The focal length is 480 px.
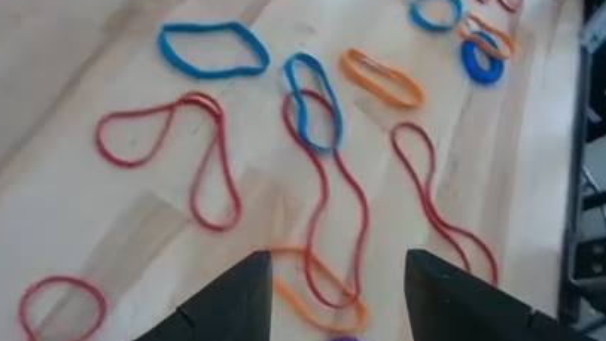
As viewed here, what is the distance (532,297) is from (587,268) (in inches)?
2.07

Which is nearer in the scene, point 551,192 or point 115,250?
point 115,250

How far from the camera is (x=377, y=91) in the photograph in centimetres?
36.6

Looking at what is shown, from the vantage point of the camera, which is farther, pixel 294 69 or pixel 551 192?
pixel 551 192

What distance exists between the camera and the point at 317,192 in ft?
0.995

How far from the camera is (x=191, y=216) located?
25.6cm

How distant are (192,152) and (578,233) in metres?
0.347

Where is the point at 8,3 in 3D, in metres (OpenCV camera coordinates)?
(-0.152, -0.086, 0.247)

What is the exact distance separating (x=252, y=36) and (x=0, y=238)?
0.190 meters

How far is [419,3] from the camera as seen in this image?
43.5cm

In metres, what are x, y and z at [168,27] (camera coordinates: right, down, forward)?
(-0.080, -0.085, 0.290)

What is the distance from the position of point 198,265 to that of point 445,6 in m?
0.346

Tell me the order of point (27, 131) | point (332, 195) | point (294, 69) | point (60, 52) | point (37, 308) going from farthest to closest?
point (294, 69) → point (332, 195) → point (60, 52) → point (27, 131) → point (37, 308)

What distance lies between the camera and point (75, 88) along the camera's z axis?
0.250m

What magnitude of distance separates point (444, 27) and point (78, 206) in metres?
0.345

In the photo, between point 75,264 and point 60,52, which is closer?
point 75,264

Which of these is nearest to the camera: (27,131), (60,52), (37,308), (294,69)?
(37,308)

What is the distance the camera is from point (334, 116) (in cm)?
33.2

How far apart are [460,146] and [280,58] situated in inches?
6.57

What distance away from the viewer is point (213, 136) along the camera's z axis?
0.280 metres

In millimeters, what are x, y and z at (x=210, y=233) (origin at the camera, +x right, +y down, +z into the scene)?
(-50, 34, 259)

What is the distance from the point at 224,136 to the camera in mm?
283

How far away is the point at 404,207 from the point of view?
1.105ft
